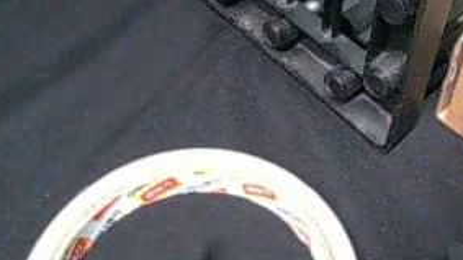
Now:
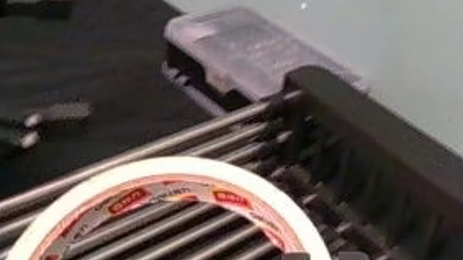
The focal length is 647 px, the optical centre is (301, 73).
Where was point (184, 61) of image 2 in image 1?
out of view
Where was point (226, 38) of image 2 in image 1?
out of view
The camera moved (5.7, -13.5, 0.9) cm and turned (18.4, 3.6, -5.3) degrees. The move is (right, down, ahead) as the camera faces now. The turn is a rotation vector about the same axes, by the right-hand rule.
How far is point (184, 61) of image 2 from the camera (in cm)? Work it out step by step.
Same point in image 1: out of view, so can't triangulate
Depth ≈ 52.5 cm
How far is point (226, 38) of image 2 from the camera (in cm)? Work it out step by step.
Same point in image 1: out of view, so can't triangulate
Depth ≈ 53.0 cm
